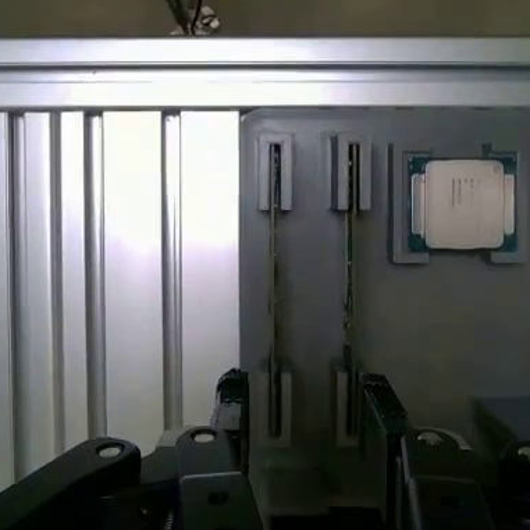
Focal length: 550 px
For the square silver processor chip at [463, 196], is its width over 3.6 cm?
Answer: Yes.
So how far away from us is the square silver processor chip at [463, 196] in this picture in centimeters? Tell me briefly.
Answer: Maybe 25.5 cm.
